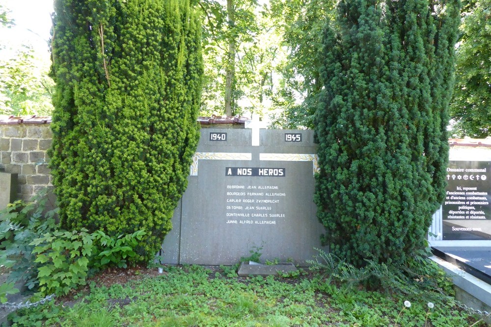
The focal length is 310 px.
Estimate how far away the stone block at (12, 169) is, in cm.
561.7
